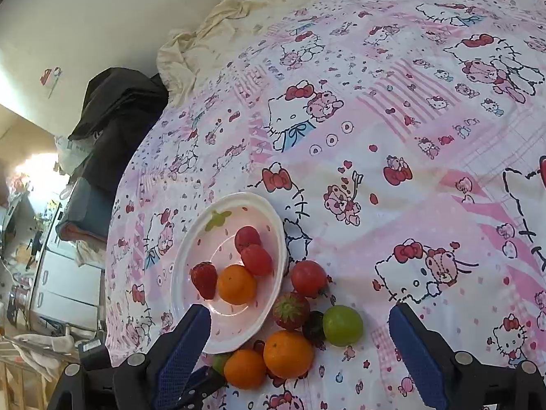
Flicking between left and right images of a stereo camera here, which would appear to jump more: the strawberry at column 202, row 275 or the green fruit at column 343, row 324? the green fruit
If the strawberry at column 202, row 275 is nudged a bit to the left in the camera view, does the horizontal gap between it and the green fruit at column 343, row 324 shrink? no
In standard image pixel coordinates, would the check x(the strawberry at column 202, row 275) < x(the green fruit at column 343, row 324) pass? yes
